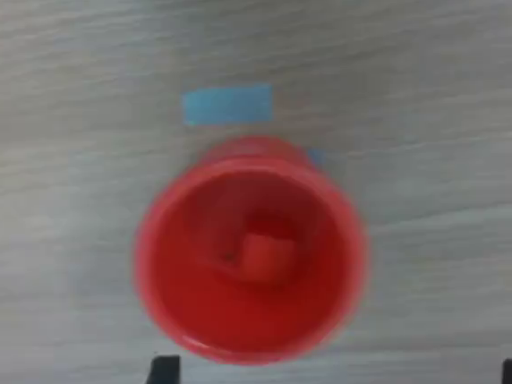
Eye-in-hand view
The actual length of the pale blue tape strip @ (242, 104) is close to 4.4 cm.
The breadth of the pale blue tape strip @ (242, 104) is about 1.7 cm.
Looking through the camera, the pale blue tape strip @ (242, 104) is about 27.4 cm away.
